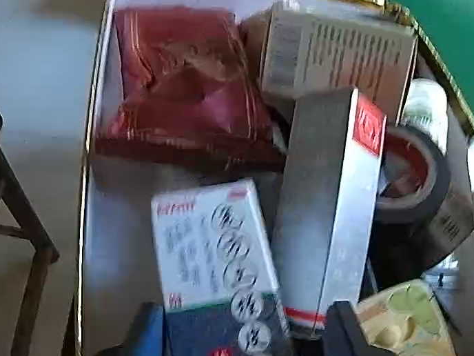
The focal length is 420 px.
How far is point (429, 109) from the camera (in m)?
0.217
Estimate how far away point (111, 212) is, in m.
0.168
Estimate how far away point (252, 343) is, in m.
0.110
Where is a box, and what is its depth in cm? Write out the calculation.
Pixel: (336, 137)
Endpoints: (277, 204), (372, 220)
Apparent size = sqrt((372 - 277)^2 + (220 - 204)^2) = 96 px
True size ≈ 3.7 cm
Depth = focal length * true size / apparent size = 420 * 3.7 / 96 = 16.2 cm
